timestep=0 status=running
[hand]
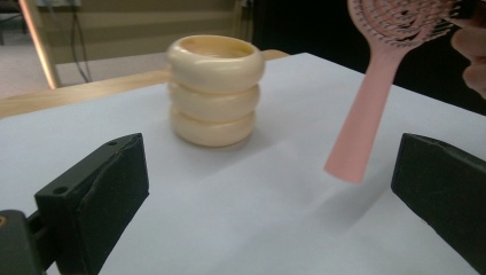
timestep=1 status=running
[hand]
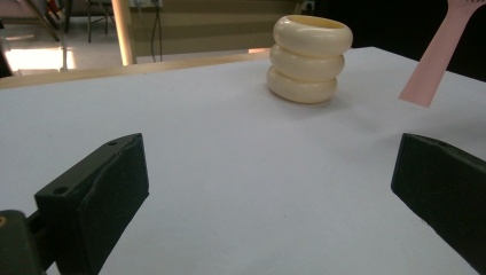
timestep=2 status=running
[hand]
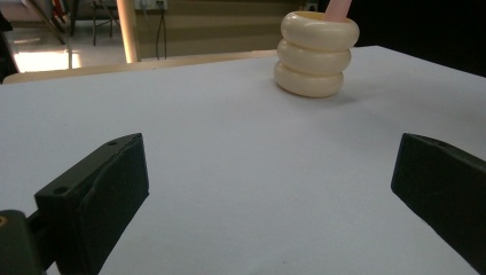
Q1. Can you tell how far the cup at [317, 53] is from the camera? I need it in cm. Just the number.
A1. 31.5

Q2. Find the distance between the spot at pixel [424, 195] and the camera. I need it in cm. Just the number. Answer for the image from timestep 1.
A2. 8.2

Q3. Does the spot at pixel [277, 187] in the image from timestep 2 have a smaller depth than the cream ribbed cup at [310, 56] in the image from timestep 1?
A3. yes

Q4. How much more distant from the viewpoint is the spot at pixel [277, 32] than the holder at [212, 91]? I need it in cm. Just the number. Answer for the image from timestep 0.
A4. 92.7

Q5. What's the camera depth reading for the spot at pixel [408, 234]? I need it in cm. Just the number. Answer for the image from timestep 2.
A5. 18.1

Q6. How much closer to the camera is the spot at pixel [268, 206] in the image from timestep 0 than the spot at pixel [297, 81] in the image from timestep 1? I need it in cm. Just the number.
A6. 10.5

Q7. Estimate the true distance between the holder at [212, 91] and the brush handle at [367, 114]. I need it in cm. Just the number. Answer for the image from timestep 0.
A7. 13.5

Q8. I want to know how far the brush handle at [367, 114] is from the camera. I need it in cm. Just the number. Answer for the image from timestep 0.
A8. 19.1

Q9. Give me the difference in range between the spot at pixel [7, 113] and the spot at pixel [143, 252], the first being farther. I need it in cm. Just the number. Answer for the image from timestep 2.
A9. 11.0

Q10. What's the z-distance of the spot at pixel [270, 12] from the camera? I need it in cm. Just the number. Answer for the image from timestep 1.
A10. 156.0

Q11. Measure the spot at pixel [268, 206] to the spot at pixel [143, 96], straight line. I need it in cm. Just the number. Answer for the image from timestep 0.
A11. 24.5

